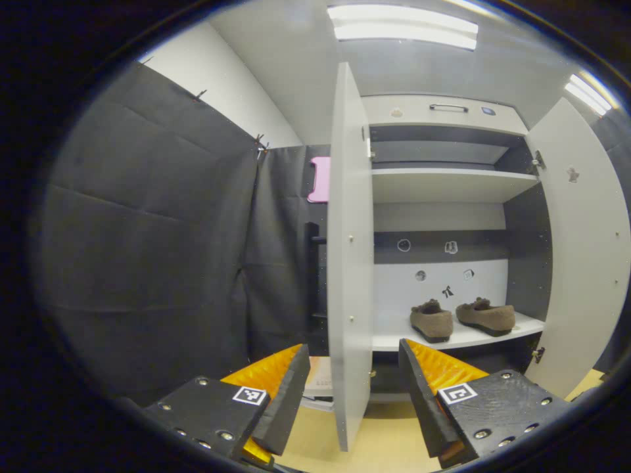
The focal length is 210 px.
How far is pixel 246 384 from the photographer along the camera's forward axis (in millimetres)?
82

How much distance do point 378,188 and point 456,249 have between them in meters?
0.388

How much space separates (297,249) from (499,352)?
1129mm

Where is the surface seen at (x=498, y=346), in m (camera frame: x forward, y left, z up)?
(0.451, -0.659, -0.478)

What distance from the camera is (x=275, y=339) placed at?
1050 millimetres

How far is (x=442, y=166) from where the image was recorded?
0.643 meters

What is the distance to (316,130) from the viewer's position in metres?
2.789

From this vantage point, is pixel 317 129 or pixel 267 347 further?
pixel 317 129

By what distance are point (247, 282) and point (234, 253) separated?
0.206 meters

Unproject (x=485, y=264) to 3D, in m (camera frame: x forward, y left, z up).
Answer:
(0.579, -0.615, -0.117)

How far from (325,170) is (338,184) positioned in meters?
1.136

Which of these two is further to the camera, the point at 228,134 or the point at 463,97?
the point at 228,134

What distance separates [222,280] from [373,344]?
852 mm

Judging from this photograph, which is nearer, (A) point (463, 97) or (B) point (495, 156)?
(A) point (463, 97)

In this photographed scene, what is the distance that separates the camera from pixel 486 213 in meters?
0.601

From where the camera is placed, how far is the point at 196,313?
31.98 inches

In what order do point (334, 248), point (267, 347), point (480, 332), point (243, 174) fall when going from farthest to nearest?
point (243, 174)
point (267, 347)
point (480, 332)
point (334, 248)

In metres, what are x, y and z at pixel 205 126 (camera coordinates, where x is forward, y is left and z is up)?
(0.900, 0.638, 0.678)

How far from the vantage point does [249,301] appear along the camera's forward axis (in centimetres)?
111.9

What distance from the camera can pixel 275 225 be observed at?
1.213 metres

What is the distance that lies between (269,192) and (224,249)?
490 millimetres

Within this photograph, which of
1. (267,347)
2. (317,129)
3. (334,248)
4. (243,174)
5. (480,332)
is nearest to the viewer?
(334,248)

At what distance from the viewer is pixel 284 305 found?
3.579 feet
